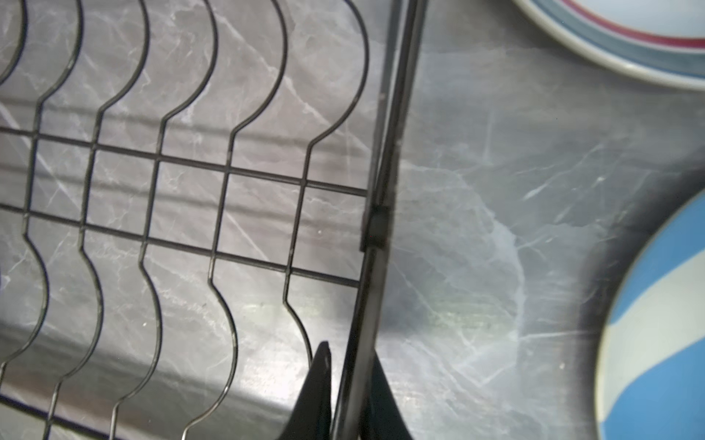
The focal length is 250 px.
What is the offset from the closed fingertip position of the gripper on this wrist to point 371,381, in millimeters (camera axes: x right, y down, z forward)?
(9, -5, -23)

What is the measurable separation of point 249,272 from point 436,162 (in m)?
0.110

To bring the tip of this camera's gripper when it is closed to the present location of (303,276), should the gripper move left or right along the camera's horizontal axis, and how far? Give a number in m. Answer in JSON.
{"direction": "left", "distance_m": 0.020}

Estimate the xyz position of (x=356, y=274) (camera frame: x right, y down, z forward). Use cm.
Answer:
(0.6, 2.9, 12.6)

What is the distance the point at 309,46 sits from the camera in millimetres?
129

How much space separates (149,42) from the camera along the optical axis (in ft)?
0.467

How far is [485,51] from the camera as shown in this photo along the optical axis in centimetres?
11.9

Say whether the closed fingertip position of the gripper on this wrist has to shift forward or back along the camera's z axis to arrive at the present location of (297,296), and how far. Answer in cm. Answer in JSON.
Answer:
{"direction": "forward", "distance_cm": 3.5}

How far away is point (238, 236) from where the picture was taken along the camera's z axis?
13.4 centimetres

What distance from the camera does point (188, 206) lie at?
13.8 centimetres

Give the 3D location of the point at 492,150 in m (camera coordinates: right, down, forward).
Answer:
(0.071, -0.028, 0.118)

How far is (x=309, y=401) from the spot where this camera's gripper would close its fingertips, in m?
0.030

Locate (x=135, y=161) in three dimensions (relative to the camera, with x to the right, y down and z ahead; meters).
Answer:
(-0.121, -0.028, 0.143)

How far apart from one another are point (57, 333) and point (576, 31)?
0.985 ft

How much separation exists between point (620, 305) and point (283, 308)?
148 mm

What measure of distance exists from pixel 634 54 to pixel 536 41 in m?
0.035

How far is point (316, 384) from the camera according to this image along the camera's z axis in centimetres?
7.1

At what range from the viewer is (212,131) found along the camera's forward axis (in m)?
0.136

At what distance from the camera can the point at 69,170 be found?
149mm

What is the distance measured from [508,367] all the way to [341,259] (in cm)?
9.2

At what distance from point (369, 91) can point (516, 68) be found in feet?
0.228

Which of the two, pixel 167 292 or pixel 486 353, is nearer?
pixel 486 353

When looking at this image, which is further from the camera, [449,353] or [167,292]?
[167,292]

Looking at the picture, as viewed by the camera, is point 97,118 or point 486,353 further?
point 97,118

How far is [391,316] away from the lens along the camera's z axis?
12.3cm
